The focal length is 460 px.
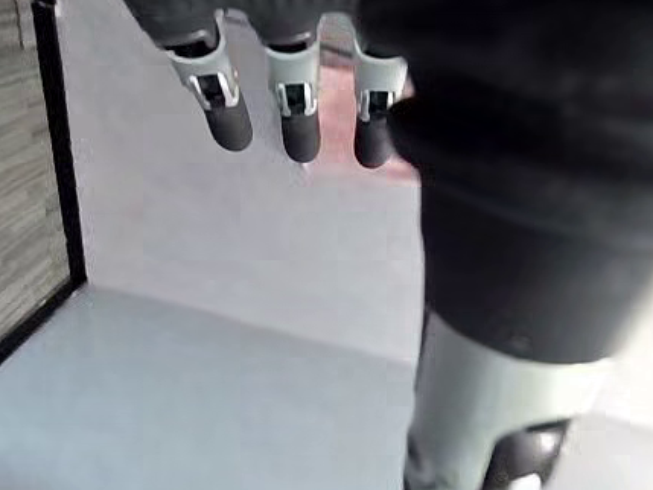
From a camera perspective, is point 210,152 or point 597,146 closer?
point 597,146

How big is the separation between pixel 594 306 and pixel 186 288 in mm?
1335

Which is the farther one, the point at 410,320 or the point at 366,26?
the point at 410,320

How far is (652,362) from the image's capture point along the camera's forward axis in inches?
44.35

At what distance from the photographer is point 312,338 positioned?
51.20 inches

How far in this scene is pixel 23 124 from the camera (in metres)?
1.042

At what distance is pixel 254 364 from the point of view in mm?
1168

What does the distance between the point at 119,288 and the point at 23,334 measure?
0.292 metres

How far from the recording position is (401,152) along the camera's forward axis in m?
0.074

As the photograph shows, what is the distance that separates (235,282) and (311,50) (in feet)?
3.811

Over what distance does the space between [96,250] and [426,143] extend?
1404 mm

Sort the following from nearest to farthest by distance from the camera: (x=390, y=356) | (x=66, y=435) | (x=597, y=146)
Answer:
(x=597, y=146)
(x=66, y=435)
(x=390, y=356)

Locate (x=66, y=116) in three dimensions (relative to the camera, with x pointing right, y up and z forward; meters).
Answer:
(-0.604, 0.299, 1.110)

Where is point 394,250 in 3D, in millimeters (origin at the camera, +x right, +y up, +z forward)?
(171, -13, 1138)

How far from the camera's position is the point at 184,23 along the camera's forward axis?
0.092m

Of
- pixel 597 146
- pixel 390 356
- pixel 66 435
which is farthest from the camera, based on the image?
pixel 390 356

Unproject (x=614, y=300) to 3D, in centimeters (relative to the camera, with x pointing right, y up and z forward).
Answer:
(4.4, -0.8, 6.8)

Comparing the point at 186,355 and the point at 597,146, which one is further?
the point at 186,355

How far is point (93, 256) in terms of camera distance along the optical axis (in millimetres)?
1326

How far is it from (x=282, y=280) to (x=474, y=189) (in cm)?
119.7

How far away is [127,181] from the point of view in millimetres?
1183

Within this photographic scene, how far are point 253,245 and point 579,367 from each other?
1.157 metres

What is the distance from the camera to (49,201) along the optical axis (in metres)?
1.179
